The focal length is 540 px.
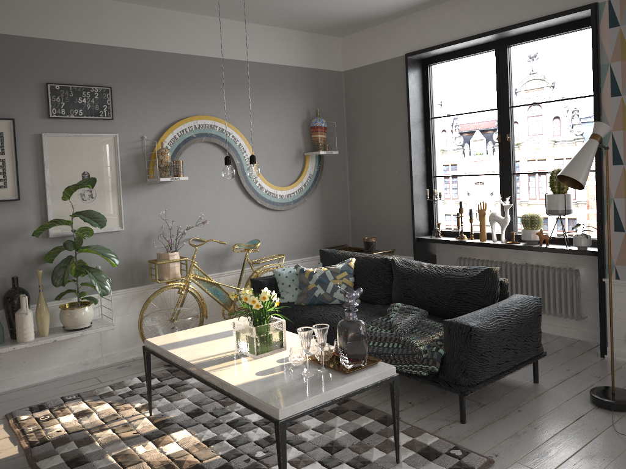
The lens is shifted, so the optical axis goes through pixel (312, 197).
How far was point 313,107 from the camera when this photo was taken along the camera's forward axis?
5837 millimetres

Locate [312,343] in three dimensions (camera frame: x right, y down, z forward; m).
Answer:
(0.00, 0.78, 2.90)

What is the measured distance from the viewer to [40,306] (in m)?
3.92

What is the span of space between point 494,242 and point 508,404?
1.79 metres

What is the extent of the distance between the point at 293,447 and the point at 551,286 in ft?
9.02

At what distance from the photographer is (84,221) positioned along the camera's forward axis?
3.98 m

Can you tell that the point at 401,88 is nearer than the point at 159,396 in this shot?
No

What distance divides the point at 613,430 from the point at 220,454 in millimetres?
2136

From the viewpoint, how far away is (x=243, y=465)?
2740mm

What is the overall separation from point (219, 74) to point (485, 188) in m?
37.5

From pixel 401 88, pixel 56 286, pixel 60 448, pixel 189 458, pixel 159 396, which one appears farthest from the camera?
pixel 401 88

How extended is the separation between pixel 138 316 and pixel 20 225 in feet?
3.98

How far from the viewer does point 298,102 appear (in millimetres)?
5699

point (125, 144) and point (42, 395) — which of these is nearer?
point (42, 395)

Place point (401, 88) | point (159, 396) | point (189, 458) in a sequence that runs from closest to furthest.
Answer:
point (189, 458)
point (159, 396)
point (401, 88)

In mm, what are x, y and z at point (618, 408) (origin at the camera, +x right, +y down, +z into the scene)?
(1783, 1233, 3153)

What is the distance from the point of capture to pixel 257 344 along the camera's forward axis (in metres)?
2.87

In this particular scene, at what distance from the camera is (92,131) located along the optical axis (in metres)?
4.38

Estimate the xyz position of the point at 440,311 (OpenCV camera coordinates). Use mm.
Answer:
(899, 806, 3814)

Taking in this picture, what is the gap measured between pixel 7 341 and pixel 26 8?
8.08ft

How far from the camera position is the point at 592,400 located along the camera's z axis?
327cm

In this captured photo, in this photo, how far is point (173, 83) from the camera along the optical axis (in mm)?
4823

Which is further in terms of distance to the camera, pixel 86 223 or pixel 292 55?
pixel 292 55
